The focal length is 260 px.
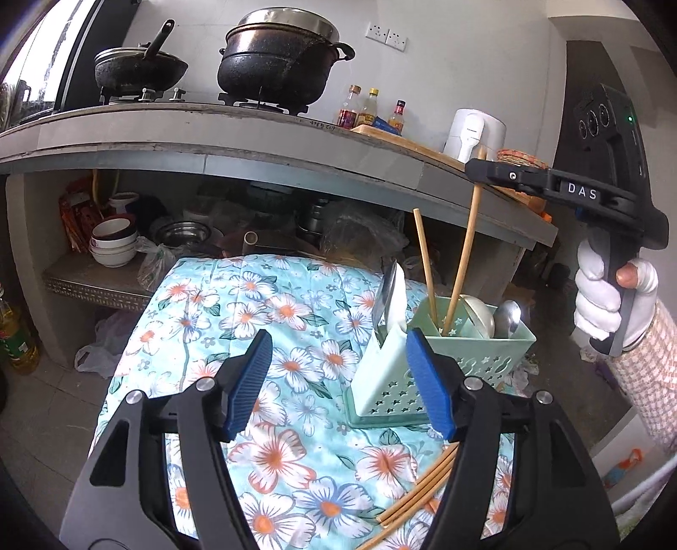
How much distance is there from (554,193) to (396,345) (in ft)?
0.519

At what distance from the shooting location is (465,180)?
0.468 meters

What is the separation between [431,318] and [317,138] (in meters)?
0.310

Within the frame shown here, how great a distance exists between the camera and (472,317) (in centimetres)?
22.5

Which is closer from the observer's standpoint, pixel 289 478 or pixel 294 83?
pixel 289 478

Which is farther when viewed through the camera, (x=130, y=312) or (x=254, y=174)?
(x=130, y=312)

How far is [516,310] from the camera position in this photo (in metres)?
0.212

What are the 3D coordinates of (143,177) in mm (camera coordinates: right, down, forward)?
(-790, -365, 769)

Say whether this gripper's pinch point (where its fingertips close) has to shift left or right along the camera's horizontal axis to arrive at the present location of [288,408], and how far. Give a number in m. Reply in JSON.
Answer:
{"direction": "left", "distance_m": 0.051}

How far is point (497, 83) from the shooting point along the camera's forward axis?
89.5 cm

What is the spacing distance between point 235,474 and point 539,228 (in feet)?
2.858

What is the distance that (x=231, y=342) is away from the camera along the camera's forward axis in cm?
28.3

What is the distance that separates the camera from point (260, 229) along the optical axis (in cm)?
77.3

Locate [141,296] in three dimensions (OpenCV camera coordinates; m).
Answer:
(-0.474, 0.066, 0.481)

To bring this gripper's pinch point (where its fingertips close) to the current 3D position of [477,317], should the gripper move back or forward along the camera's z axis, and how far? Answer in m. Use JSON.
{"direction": "forward", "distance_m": 0.081}

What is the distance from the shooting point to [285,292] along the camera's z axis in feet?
1.320

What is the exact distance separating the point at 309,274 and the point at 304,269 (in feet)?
0.048

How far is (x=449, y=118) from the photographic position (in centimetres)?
94.5

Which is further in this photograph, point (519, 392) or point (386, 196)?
point (386, 196)

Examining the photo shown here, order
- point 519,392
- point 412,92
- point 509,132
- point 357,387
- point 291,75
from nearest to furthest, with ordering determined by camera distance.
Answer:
point 357,387 → point 519,392 → point 291,75 → point 412,92 → point 509,132

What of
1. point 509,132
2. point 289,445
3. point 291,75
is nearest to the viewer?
point 289,445

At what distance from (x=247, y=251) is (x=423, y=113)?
0.914 meters

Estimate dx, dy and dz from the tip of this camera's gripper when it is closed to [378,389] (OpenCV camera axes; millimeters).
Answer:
(35, 74, 85)

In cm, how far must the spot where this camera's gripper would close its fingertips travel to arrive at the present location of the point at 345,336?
23.8

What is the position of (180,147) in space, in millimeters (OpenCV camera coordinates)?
(-249, -188, 316)

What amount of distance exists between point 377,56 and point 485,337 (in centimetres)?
105.3

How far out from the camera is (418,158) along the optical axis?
1.394 ft
